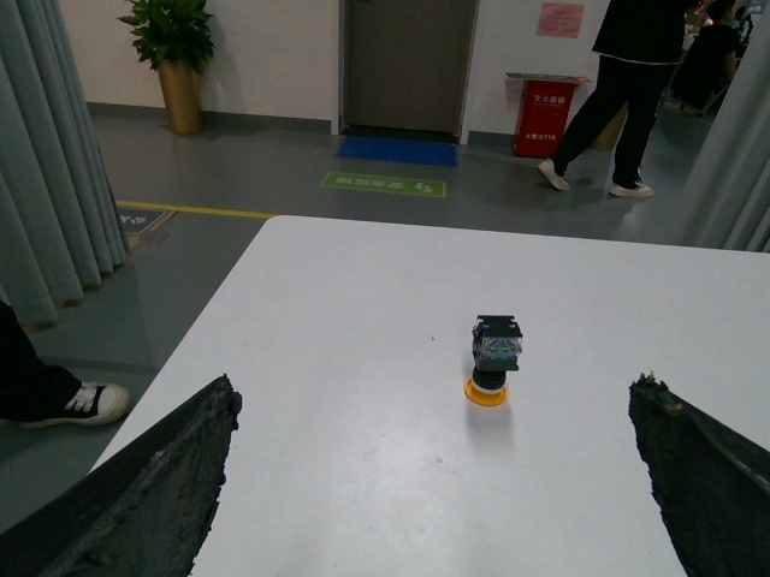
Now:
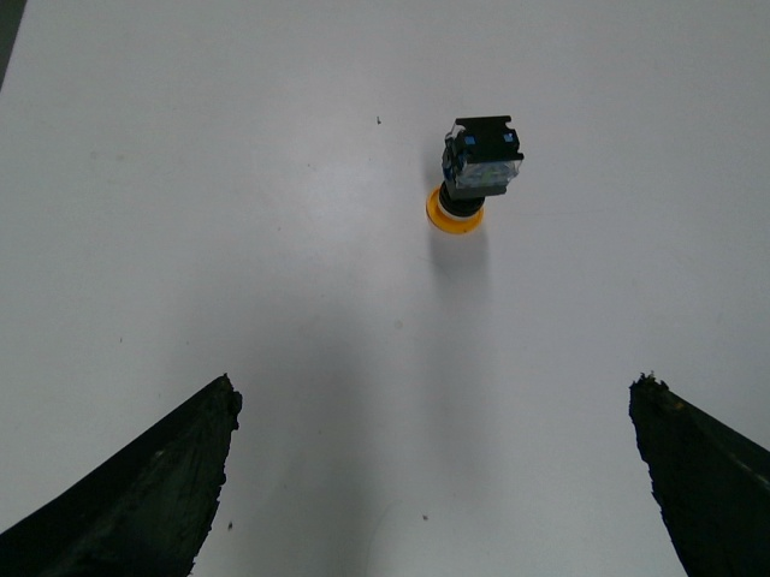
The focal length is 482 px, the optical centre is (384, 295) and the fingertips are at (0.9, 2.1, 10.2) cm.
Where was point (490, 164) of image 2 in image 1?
[500, 339]
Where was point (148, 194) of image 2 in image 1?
[275, 365]
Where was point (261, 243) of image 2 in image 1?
[344, 399]
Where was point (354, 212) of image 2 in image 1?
[411, 387]
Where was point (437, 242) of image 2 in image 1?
[472, 410]
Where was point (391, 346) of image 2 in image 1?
[432, 472]
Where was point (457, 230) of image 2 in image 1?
[488, 403]
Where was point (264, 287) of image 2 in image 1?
[342, 424]
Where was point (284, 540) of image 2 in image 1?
out of view
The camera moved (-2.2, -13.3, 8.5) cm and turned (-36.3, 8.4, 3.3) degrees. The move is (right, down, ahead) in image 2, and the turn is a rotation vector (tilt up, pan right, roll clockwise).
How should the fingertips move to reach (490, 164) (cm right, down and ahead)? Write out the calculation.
In image 1: (500, 339)
Lens distortion: small
Corrected for the turn = (500, 339) rotated by (36.3, -8.4, -3.3) degrees = (430, 1)
Disparity in y = 1 - 164 = -163 px
Pixels from centre = 1 - 295 = -294 px
Depth = (focal length * move down - pixels from centre * move ahead) / disparity = (482 * (-13.3) - (-294) * 8.5) / (-163) = (-6410.6 - (-2499)) / (-163) = -3911.6 / (-163) = 24.0 cm
Right of the camera = (x - centre x) * depth / focal length = (490 - 384) * 24.0 / 482 = 5.3 cm
Down from the camera = (y - centre y) * depth / focal length = (164 - 295) * 24.0 / 482 = -6.5 cm
From the fingertips = (right, down, depth) - fingertips = (5.3, -6.5, 24.0) - (0.9, 2.1, 10.2) = (4.4, -8.6, 13.8) cm
Is that point where the fingertips would close? no
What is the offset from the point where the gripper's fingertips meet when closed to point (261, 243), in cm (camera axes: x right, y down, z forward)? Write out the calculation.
In image 1: (344, 399)
Lens distortion: small
Corrected for the turn = (344, 399) rotated by (36.3, -8.4, -3.3) degrees = (261, 82)
Disparity in y = 82 - 243 = -161 px
Pixels from centre = 82 - 295 = -213 px
Depth = (focal length * move down - pixels from centre * move ahead) / disparity = (482 * (-13.3) - (-213) * 8.5) / (-161) = (-6410.6 - (-1810.5)) / (-161) = -4600.1 / (-161) = 28.6 cm
Right of the camera = (x - centre x) * depth / focal length = (261 - 384) * 28.6 / 482 = -7.3 cm
Down from the camera = (y - centre y) * depth / focal length = (243 - 295) * 28.6 / 482 = -3.1 cm
From the fingertips = (right, down, depth) - fingertips = (-7.3, -3.1, 28.6) - (0.9, 2.1, 10.2) = (-8.2, -5.2, 18.4) cm
Is that point where the fingertips would close? no
